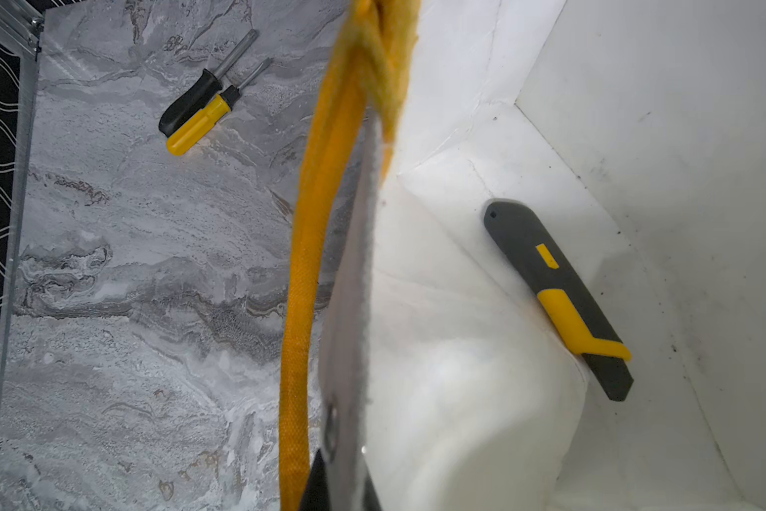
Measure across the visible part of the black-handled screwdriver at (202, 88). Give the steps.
True size ≈ 14.5 cm
Endpoints: (162, 133), (256, 30)
Size in the image = √((256 − 162)² + (133 − 30)²) = 139 px
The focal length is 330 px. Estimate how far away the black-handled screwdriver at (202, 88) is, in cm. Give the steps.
Depth = focal length × true size ÷ size in the image = 330 × 14.5 ÷ 139 = 34.4 cm
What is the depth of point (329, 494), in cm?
7.4
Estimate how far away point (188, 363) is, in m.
0.30
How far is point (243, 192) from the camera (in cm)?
33.0
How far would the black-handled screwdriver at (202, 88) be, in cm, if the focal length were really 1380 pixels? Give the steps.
Depth = focal length × true size ÷ size in the image = 1380 × 14.5 ÷ 139 = 144.0 cm
